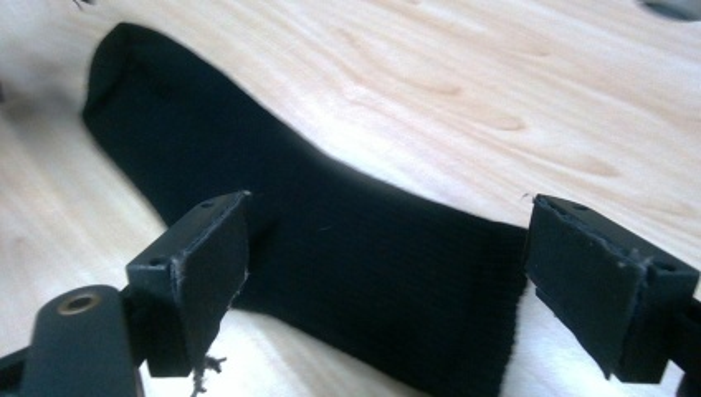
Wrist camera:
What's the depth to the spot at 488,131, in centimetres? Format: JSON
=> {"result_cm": 19.9}
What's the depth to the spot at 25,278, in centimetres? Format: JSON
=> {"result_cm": 17.1}
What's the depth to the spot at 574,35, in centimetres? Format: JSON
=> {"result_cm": 23.5}
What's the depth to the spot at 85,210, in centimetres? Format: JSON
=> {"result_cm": 18.9}
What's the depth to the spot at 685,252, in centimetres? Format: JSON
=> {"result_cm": 15.8}
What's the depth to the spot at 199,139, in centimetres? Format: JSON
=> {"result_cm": 20.1}
